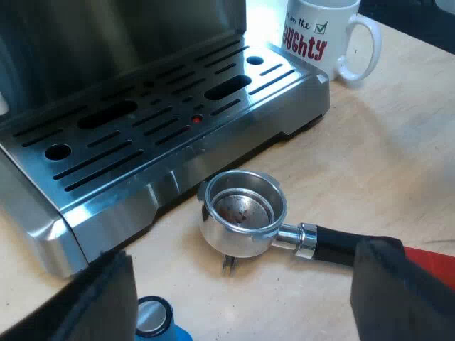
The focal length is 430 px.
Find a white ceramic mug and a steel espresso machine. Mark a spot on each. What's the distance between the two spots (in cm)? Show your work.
White ceramic mug: pixel (318, 25), depth ~ 47.9 cm
Steel espresso machine: pixel (133, 99), depth ~ 39.1 cm
Gap across the image ~ 20.9 cm
Depth gap = 47.9 - 39.1 = 8.8 cm
Distance = sqrt(gap across the image**2 + depth gap**2) = sqrt(20.9**2 + 8.8**2) = 22.7 cm
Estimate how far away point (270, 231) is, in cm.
28.7
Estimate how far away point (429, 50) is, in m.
0.614
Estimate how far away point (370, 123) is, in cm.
48.3
